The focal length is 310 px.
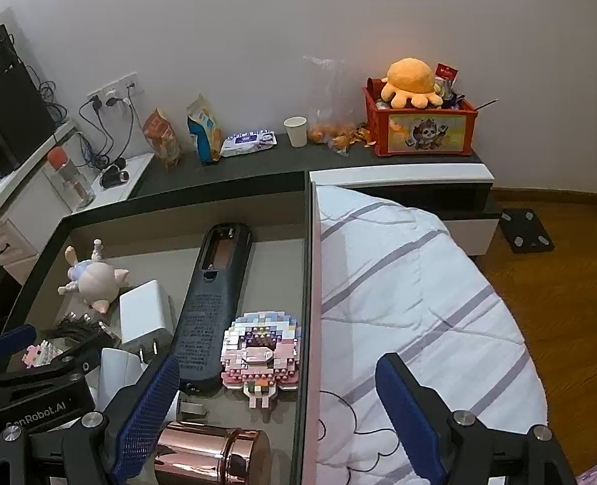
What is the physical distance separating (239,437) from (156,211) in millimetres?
216

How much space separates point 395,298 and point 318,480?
132mm

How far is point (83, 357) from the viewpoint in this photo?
137 millimetres

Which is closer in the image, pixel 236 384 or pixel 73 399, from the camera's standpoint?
pixel 73 399

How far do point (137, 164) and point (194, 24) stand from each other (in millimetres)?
585

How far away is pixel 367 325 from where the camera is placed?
20.1 cm

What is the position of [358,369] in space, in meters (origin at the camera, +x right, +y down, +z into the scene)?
(0.039, 0.079, 0.181)

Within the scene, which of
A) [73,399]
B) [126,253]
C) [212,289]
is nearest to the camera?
[73,399]

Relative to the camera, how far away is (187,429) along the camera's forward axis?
0.131 m

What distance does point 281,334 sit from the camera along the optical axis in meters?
0.179

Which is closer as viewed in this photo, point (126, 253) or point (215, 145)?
point (126, 253)

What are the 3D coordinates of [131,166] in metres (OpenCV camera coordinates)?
(-0.649, -0.316, 1.067)

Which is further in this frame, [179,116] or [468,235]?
[179,116]

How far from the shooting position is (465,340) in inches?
7.06

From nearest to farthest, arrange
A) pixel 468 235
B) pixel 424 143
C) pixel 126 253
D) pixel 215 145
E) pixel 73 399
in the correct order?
pixel 73 399
pixel 126 253
pixel 424 143
pixel 468 235
pixel 215 145

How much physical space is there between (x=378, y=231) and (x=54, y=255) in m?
0.329

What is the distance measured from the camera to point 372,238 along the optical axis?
0.252 meters

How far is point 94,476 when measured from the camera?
0.042 metres

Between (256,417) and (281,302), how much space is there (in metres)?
0.086

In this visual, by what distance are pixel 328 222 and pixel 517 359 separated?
0.634ft

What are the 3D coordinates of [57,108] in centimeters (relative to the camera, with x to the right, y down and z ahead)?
(-97.4, -60.3, 90.4)

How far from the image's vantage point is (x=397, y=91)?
0.800m

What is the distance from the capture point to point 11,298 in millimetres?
1283
